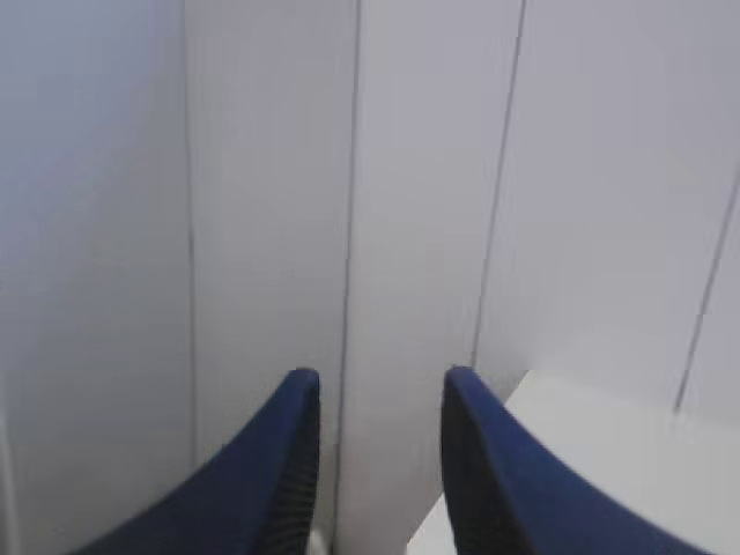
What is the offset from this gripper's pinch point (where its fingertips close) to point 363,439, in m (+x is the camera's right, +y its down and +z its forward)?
(-0.018, 0.352, 1.085)

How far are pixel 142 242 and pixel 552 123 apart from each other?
0.66 meters

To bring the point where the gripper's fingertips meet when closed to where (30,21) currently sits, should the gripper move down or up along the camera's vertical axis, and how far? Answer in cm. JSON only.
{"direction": "up", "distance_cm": 30.5}

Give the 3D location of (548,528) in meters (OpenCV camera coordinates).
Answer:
(0.020, 0.031, 0.065)

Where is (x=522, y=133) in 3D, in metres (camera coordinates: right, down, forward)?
(0.235, -0.194, 0.887)

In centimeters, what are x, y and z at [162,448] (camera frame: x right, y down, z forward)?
(-37.9, 34.5, 104.2)

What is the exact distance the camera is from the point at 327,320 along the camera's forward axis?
1133 mm

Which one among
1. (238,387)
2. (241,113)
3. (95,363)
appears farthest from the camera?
(238,387)

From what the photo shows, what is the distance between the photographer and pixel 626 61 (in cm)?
80.3

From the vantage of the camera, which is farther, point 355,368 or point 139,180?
point 355,368

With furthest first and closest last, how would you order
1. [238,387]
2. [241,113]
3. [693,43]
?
[238,387]
[241,113]
[693,43]

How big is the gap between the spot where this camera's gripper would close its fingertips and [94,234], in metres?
0.80

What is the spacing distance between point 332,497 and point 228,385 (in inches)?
14.67

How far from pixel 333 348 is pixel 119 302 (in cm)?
43.3

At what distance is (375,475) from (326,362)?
0.27 m

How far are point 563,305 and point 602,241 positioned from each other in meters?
0.12

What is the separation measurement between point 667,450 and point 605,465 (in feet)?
0.36

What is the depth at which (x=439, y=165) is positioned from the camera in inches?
37.59

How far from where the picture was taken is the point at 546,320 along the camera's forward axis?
3.082 feet

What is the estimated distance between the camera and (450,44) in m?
0.90

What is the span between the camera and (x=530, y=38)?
85.3 cm

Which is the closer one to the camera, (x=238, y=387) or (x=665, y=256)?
(x=665, y=256)

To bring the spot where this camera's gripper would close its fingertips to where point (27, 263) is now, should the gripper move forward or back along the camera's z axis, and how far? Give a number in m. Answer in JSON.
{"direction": "forward", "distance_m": 0.593}

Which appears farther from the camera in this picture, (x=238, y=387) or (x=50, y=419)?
(x=238, y=387)

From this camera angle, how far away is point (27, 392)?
29.49 inches

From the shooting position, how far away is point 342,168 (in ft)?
3.39

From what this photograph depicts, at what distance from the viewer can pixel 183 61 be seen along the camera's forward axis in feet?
3.05
